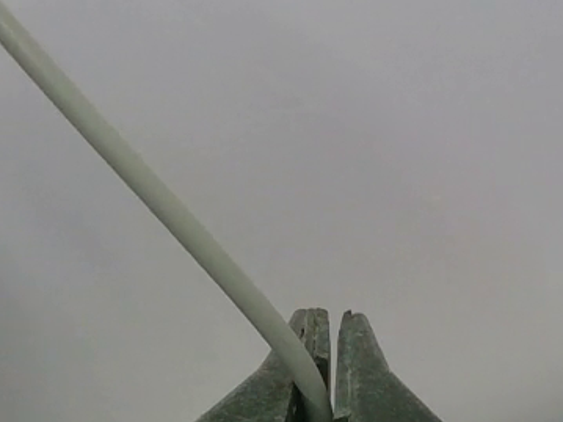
* **distance from camera to the surface at (512, 265):** 563 mm
* **depth to the surface at (449, 419):** 596 mm
* **range to the surface at (107, 245):** 538 mm
* **camera depth of the surface at (380, 165):** 535 mm
* **lens-to-surface at (203, 94) distance:** 515 mm
